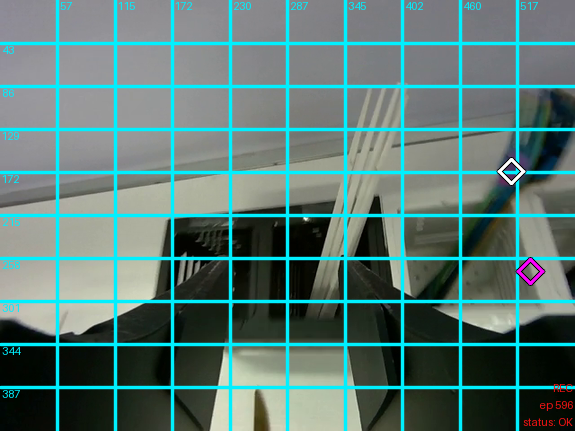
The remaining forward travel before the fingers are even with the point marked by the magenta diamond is 3.7cm.
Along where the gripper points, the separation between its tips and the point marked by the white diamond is 9.1cm.
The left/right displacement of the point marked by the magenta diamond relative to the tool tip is 15.5cm right.
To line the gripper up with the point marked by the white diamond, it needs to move 14.8cm right.
